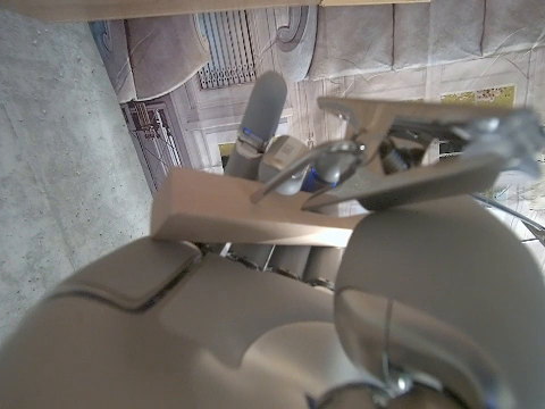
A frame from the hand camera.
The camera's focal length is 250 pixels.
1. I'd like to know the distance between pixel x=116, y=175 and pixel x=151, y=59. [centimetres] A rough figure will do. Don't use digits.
Thirty-one centimetres
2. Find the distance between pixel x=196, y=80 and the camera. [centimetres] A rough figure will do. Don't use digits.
Sixty-two centimetres
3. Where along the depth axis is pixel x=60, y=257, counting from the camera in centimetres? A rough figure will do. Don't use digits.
Fifty-six centimetres
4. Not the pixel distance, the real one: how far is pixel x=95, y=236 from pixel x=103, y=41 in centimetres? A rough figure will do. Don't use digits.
Forty-one centimetres
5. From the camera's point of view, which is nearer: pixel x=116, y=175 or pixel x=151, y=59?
Pixel x=151, y=59
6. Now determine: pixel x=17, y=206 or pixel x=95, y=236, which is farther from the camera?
Pixel x=95, y=236
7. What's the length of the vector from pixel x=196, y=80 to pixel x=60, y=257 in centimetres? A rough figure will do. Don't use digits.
Forty-five centimetres
